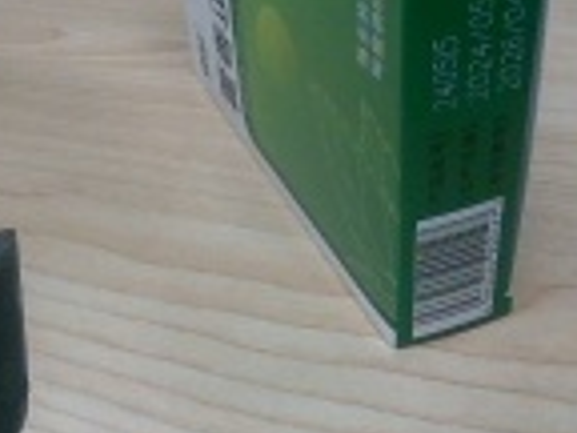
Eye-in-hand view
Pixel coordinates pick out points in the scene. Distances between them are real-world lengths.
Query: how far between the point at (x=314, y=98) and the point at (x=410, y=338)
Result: ~5.3cm.
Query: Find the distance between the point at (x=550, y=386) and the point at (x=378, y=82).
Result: ~7.0cm.
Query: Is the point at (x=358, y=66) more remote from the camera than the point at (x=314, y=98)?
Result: No.
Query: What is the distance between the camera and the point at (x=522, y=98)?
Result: ~15.2cm.
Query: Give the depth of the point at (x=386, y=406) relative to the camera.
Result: ~16.6cm.
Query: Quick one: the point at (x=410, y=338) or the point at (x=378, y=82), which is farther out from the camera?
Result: The point at (x=410, y=338).
